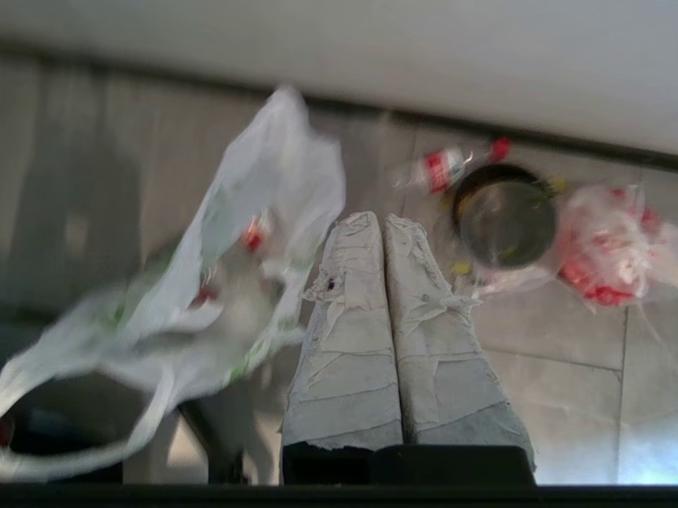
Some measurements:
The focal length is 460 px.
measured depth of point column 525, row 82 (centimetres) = 65
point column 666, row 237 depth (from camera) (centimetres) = 69
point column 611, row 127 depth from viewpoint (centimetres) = 73
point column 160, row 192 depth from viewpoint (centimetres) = 78
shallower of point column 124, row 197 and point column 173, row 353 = point column 173, row 353
